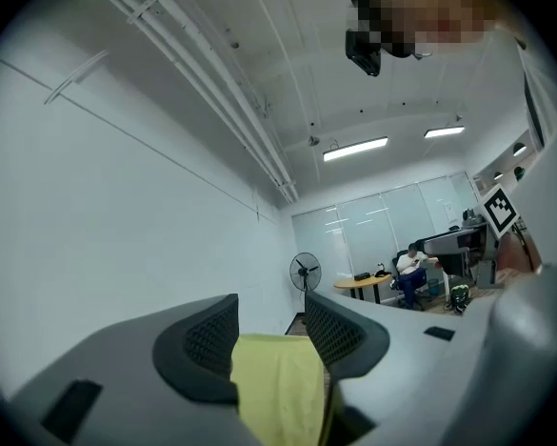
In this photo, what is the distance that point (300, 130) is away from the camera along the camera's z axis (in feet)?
8.33

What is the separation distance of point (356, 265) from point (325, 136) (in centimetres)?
265.6

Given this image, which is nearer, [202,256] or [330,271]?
[202,256]

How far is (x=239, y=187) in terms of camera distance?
1876mm

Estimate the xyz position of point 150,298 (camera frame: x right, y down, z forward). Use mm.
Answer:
(-678, 407, 549)

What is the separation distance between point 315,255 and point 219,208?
236.2 centimetres

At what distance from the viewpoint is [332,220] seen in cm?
310.0

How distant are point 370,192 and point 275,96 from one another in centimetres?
271.4

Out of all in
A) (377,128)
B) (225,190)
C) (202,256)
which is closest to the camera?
(202,256)

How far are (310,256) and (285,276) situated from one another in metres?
0.66

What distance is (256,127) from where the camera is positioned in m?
1.39

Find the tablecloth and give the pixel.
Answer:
(283, 383)

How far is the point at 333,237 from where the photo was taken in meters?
3.02

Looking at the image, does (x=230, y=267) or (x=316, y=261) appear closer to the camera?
(x=230, y=267)

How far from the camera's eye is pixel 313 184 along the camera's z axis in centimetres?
338.5

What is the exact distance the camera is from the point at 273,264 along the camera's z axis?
2353 millimetres

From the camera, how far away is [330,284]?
2.82 m

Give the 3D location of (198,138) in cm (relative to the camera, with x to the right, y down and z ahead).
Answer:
(-82.3, -88.8, 124.7)
